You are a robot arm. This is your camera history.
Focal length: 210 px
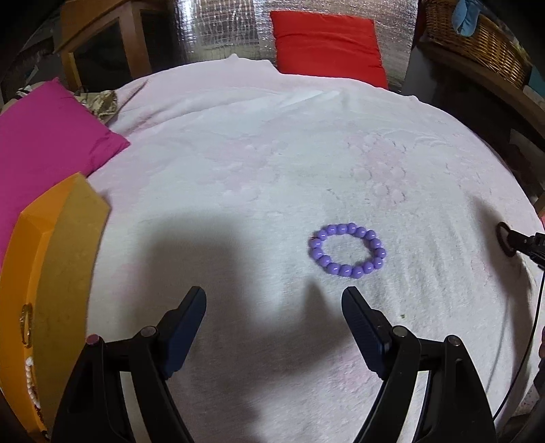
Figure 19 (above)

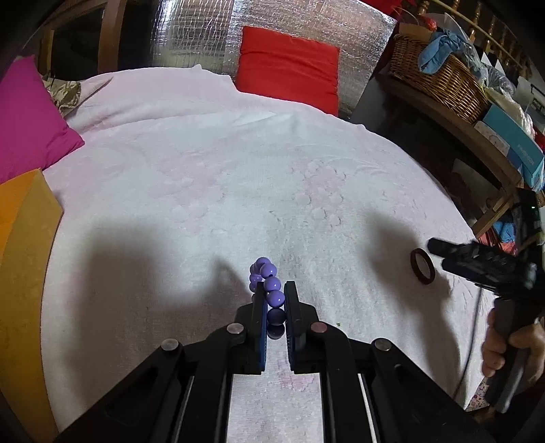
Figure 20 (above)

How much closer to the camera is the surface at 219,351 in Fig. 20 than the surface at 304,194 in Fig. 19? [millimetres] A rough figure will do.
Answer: 126 mm
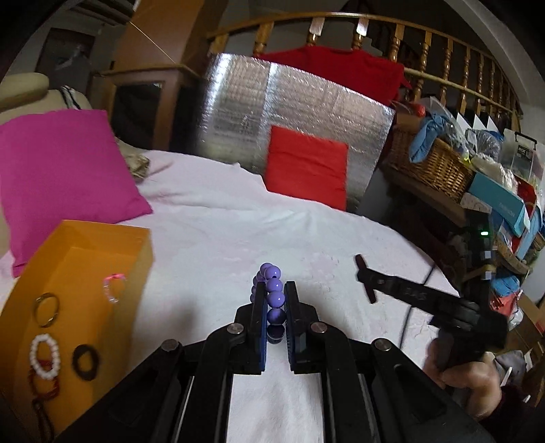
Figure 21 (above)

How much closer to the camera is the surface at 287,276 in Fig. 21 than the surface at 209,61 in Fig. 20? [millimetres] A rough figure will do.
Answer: 238 mm
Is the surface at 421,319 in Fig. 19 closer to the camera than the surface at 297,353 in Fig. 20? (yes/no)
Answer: no
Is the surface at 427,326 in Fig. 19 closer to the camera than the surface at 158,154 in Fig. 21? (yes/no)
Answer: yes
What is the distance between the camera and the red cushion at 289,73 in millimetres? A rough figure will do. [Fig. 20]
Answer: 575 mm
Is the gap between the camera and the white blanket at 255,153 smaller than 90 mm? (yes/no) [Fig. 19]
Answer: no
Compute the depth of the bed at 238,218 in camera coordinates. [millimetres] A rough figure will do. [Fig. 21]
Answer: 547 mm
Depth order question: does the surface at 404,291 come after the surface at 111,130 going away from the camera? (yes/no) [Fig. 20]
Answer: no
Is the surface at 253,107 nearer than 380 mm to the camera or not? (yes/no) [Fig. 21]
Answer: no
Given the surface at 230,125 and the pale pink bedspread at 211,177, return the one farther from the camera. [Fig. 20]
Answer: the surface at 230,125
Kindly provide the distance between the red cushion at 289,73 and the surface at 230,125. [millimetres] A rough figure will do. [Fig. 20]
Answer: 452 mm
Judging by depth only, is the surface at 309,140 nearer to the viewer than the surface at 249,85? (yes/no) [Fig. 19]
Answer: yes
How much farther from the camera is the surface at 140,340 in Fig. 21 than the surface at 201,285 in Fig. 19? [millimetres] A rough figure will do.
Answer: 54 mm
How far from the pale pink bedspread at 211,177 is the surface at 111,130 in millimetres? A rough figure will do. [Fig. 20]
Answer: 280 mm
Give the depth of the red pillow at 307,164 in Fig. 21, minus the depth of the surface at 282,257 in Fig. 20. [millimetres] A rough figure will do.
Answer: 723 mm
